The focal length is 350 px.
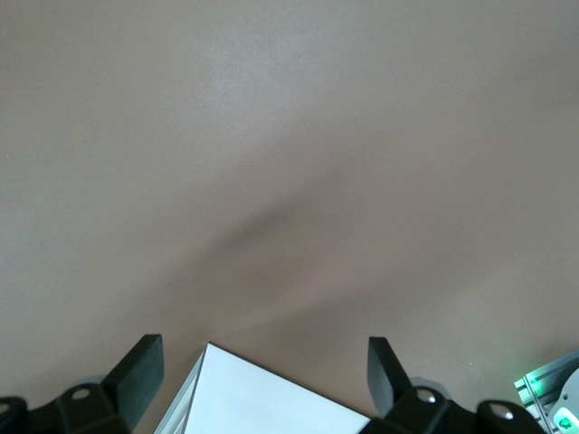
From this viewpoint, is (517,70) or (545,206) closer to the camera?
(517,70)

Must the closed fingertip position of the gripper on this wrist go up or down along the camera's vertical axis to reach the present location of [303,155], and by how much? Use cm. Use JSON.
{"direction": "up", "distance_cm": 13.6}

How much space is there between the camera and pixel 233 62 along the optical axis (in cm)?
39.0

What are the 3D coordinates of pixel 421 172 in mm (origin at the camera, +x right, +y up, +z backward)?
(164, 58, -442)

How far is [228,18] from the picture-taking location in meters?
0.377

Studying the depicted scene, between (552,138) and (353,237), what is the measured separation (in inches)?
11.12

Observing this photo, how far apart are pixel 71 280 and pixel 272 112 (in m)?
0.336

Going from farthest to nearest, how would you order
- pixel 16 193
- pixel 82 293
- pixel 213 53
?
1. pixel 82 293
2. pixel 16 193
3. pixel 213 53

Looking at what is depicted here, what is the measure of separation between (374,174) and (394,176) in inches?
1.07

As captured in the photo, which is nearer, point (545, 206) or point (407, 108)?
point (407, 108)

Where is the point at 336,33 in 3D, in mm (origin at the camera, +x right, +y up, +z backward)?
(50, 207, -390)

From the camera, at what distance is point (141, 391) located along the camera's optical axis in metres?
0.128

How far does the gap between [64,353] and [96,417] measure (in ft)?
1.573

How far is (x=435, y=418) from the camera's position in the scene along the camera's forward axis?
95 millimetres

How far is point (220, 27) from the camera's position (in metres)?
0.379

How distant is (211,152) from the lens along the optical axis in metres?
0.416

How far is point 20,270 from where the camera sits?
0.441 m

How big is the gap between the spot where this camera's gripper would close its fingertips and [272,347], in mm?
358

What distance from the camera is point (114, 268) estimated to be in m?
0.448

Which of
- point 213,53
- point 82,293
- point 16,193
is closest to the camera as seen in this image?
point 213,53

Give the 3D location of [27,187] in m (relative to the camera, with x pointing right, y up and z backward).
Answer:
(-0.314, 0.037, -0.412)

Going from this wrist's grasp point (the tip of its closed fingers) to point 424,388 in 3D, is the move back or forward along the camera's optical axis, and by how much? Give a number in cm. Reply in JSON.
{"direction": "back", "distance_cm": 5.6}

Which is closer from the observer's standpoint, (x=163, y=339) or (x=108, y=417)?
(x=108, y=417)

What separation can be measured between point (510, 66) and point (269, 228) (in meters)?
0.350

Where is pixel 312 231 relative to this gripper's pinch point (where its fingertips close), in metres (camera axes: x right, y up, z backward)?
(0.038, 0.043, -0.290)

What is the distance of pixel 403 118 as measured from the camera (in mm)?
421

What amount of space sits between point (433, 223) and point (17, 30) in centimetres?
52.8
